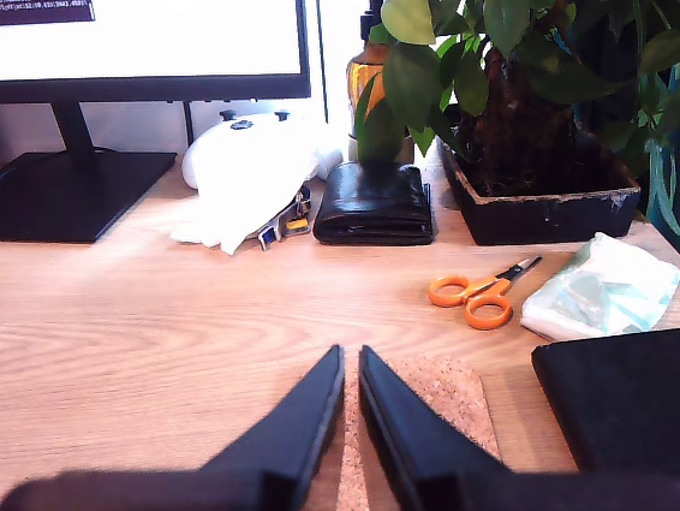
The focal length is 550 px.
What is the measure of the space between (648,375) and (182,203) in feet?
1.33

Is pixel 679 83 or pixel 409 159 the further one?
pixel 409 159

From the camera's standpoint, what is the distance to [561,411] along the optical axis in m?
0.26

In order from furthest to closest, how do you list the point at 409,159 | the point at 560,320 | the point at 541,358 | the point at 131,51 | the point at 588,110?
1. the point at 409,159
2. the point at 588,110
3. the point at 131,51
4. the point at 560,320
5. the point at 541,358

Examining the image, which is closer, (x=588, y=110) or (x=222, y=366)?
(x=222, y=366)

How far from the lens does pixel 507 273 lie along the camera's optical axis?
0.39 metres

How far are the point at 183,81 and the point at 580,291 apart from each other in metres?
0.31

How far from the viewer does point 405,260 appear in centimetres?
41.5

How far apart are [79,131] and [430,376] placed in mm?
472

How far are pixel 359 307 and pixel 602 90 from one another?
0.23 m

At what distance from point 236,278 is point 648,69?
31.4 centimetres

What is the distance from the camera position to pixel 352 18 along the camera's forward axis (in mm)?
524

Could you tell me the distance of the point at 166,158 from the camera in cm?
60.4

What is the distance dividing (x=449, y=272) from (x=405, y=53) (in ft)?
0.52

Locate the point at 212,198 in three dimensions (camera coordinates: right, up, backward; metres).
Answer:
(-0.107, 0.047, -0.455)

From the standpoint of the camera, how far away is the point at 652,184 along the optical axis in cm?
43.0

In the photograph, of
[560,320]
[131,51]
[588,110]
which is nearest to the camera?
[560,320]

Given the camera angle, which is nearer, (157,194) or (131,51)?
(131,51)

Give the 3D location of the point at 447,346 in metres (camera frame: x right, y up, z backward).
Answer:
(0.065, -0.055, -0.331)

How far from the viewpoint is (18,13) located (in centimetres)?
40.7

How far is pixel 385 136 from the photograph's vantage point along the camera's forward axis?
501mm

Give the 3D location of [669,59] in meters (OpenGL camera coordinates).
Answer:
(0.208, 0.124, -0.343)

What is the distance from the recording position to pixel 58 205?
0.52 m
